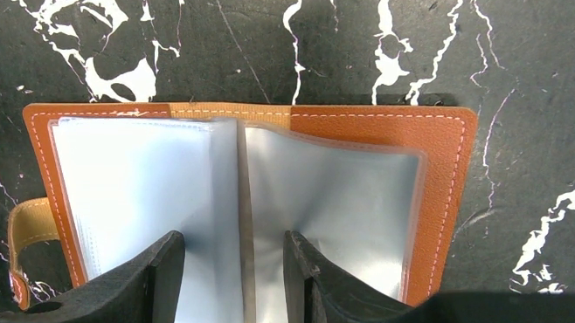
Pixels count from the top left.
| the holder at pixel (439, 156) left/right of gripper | right |
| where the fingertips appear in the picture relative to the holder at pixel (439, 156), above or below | below |
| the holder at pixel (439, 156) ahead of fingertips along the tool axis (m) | 0.009 |
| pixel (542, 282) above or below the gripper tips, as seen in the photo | below |
